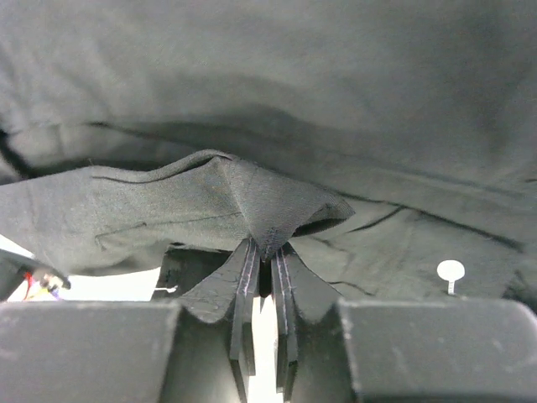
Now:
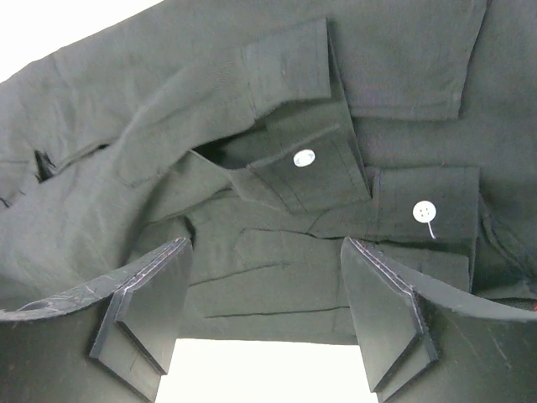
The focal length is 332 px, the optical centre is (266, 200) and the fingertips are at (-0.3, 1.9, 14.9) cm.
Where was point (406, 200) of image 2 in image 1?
[437, 253]
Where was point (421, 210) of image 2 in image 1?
[447, 268]
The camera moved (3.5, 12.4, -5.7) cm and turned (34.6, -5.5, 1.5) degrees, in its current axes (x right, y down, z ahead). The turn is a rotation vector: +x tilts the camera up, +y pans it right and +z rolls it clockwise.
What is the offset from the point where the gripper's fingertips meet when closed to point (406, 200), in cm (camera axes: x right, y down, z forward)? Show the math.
Same point in image 1: (437, 253)
Lens distortion: small
With the camera's turn undone = (437, 253) rotated by (-34.6, 5.5, -1.5) degrees = (561, 524)
Parallax in y = 524 - 200 = 324 px
Pixels from centre = 524 - 200 = 324 px
Depth = (focal length * move down - pixels from centre * move ahead) / parallax = (332 * 12.4 - 324 * (-5.7)) / 324 = (4116.8 - (-1846.8)) / 324 = 5963.6 / 324 = 18.4 cm
Right of the camera = (x - centre x) * depth / focal length = (406 - 266) * 18.4 / 332 = 7.8 cm
Down from the camera = (y - centre y) * depth / focal length = (200 - 200) * 18.4 / 332 = 0.0 cm
Offset = (right, down, depth) - fingertips = (7.8, 0.0, 18.4) - (-0.3, 1.9, 14.9) = (8.1, -1.9, 3.5) cm
Between the fingers? no
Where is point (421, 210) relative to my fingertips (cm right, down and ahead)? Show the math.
Same point in image 1: (447, 268)
Lens distortion: small
With the camera's turn undone = (447, 268) rotated by (-34.6, 5.5, -1.5) degrees = (589, 556)
Parallax in y = 556 - 210 = 346 px
Pixels from centre = 556 - 200 = 356 px
Depth = (focal length * move down - pixels from centre * move ahead) / parallax = (332 * 12.4 - 356 * (-5.7)) / 346 = (4116.8 - (-2029.2)) / 346 = 6146 / 346 = 17.8 cm
Right of the camera = (x - centre x) * depth / focal length = (421 - 266) * 17.8 / 332 = 8.3 cm
Down from the camera = (y - centre y) * depth / focal length = (210 - 200) * 17.8 / 332 = 0.5 cm
Offset = (right, down, depth) - fingertips = (8.3, 0.5, 17.8) - (-0.3, 1.9, 14.9) = (8.6, -1.4, 2.9) cm
Between the fingers? no
